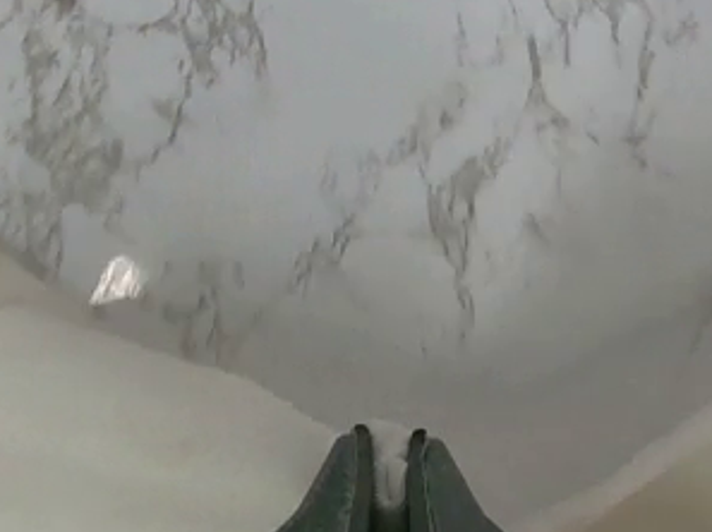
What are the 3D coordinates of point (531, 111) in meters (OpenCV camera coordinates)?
(0.045, -0.039, 0.241)

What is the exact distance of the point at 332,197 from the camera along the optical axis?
9.50 inches

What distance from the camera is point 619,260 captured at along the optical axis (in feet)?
0.79

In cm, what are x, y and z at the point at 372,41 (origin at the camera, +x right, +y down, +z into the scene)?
(0.5, -5.6, 24.2)

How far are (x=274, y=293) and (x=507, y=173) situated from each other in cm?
6.7

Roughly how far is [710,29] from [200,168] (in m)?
0.14

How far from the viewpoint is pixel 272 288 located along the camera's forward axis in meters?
0.24

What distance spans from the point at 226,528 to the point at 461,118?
0.387 feet

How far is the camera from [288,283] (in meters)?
0.24

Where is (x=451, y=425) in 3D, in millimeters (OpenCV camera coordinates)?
(25, 41, 240)

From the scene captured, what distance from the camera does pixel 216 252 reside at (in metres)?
0.24

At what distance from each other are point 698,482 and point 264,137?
143 mm

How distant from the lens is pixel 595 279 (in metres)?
0.24

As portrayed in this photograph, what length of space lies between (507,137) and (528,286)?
0.04 meters

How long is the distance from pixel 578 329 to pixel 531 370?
1.6 centimetres

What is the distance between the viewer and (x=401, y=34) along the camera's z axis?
0.793ft

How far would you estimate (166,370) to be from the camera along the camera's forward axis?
0.23 m

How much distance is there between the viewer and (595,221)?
9.46 inches
